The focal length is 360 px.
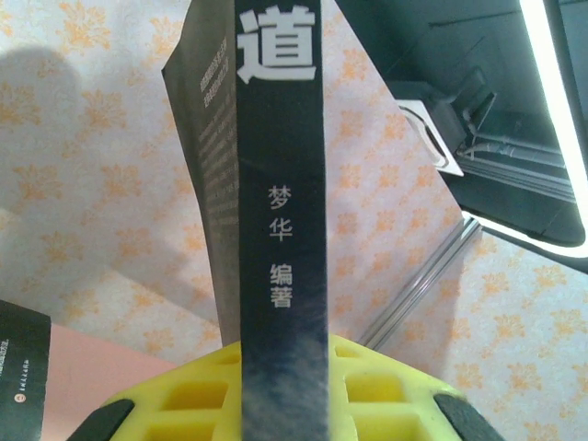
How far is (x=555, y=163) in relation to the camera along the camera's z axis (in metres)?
2.56

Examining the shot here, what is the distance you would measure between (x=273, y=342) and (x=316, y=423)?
0.01 m

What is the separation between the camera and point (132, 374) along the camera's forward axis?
0.37m

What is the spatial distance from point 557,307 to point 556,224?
276.3cm

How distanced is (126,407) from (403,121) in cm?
67.9

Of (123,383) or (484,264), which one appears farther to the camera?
(484,264)

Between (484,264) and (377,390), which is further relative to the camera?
(484,264)

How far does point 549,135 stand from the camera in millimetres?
2572

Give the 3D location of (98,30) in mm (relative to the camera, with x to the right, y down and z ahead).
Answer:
(-229, -223, 420)

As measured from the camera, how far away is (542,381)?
2.017 ft

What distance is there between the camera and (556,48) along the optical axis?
1808 millimetres

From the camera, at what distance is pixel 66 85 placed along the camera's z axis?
425mm

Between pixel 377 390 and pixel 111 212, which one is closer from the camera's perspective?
pixel 377 390

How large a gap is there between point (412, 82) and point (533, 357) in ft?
9.36

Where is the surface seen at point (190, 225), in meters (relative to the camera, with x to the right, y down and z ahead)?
(-0.160, 0.007, 0.560)

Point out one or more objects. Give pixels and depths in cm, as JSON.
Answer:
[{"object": "pink board", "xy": [92, 359], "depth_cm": 34.5}]

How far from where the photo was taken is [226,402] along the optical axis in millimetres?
62

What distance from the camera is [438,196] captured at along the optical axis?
77.6 centimetres
